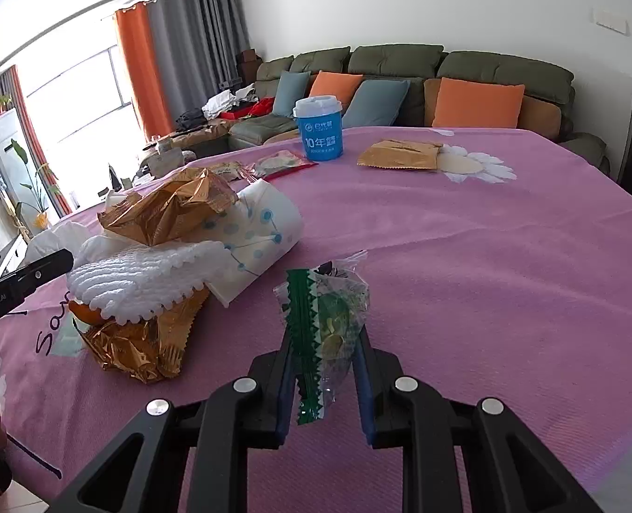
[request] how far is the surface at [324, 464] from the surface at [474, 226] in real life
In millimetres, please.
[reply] About 189 mm apart.
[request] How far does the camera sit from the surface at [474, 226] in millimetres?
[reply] Roughly 196 mm.
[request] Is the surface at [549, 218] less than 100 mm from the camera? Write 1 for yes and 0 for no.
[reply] 0
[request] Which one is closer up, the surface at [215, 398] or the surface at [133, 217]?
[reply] The surface at [215, 398] is closer.
